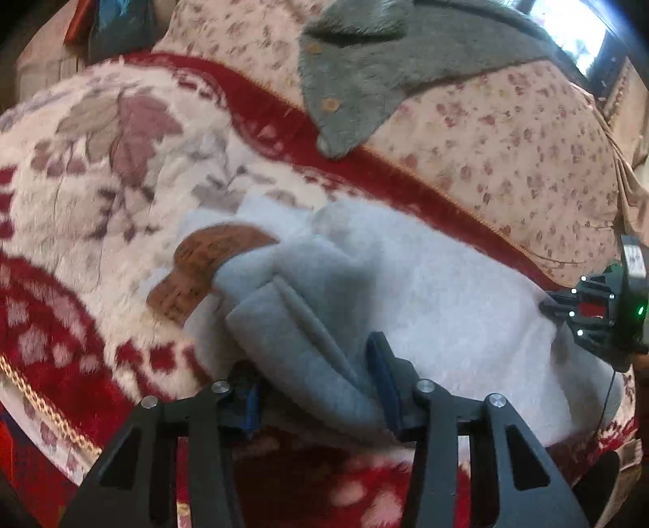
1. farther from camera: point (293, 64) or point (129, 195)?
Point (293, 64)
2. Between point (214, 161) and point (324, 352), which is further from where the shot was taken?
Point (214, 161)
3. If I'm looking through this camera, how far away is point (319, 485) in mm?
105 mm
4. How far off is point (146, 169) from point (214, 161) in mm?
95 mm
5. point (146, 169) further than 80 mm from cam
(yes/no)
Yes
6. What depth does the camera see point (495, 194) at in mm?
389 mm
